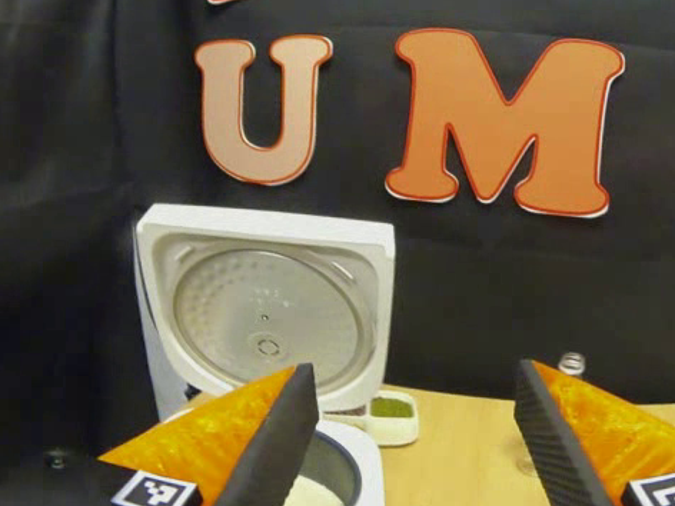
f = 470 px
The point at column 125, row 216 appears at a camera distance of 101.1 cm.
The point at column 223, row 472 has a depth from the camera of 9.6 cm.
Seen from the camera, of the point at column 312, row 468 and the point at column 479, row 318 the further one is the point at column 479, row 318.
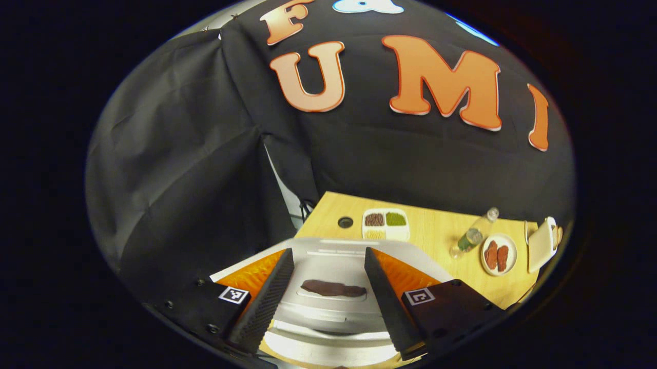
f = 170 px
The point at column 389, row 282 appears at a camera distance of 8.4 cm.
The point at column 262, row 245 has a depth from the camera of 94.8 cm.
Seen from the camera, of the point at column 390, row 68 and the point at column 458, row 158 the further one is the point at column 458, row 158.
